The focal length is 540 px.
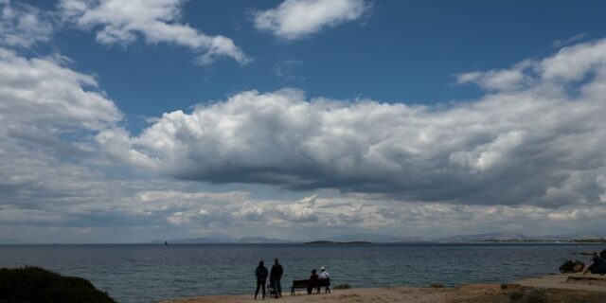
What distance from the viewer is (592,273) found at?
27797 millimetres

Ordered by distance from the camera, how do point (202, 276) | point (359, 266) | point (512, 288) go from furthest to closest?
point (359, 266)
point (202, 276)
point (512, 288)

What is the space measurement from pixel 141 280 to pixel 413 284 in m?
23.8

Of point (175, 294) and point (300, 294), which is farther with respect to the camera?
point (175, 294)

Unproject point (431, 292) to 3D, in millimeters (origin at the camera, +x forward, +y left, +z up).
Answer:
(26562, -6349, -6958)

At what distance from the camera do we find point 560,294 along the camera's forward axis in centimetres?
2041

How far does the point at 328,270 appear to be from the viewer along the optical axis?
60.0m

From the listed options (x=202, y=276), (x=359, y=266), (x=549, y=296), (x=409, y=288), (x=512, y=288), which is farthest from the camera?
(x=359, y=266)

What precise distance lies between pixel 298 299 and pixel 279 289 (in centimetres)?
177

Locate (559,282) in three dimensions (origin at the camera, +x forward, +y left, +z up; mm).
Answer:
(26938, -12853, -6581)

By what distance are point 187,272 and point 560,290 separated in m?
44.1

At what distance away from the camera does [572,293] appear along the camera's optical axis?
67.7ft

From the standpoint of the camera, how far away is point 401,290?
2800cm

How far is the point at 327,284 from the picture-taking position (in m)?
28.0

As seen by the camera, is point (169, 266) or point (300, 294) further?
point (169, 266)

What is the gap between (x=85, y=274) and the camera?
59.8 metres

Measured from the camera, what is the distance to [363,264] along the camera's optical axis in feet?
230

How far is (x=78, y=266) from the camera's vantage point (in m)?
76.8

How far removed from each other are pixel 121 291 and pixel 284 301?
66.3ft

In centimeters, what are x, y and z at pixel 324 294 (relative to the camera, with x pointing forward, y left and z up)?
(2633, -104, -704)

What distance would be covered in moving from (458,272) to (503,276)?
6466mm

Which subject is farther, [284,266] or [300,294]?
[284,266]

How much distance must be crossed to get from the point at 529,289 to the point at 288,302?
9650 millimetres
